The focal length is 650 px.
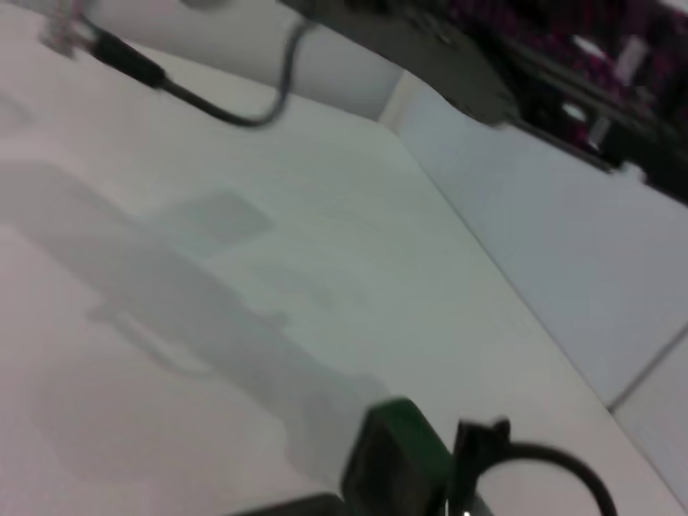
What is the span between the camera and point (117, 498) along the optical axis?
232 mm

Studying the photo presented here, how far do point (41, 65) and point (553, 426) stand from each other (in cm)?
40.7

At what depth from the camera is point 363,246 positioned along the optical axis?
0.454m

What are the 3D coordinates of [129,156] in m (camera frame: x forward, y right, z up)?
(0.401, -0.136, 0.063)

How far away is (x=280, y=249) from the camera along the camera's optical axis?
0.401 meters

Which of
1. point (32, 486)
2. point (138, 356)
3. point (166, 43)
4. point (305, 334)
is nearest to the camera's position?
point (32, 486)

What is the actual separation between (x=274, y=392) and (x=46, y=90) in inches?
10.16

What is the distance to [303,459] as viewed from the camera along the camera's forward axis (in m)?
0.284

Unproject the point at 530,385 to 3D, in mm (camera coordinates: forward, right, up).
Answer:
(420, 115, -81)

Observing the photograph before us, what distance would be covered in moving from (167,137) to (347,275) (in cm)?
15.5

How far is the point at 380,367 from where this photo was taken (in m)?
0.360

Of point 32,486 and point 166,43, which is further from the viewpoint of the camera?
point 166,43

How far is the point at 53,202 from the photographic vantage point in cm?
33.3

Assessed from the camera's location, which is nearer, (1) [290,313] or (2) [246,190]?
(1) [290,313]

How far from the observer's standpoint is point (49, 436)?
9.32 inches

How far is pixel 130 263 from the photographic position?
32.6 cm

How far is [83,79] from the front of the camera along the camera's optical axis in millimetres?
450

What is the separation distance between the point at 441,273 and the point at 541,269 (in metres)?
0.079

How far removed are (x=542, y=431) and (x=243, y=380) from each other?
18.9 cm

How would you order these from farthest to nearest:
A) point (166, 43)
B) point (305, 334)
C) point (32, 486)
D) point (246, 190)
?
point (166, 43), point (246, 190), point (305, 334), point (32, 486)

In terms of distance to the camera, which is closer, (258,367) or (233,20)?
(258,367)

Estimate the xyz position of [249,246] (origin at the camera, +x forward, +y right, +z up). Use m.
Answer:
(0.387, -0.060, 0.008)

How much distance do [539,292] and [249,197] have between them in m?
0.229
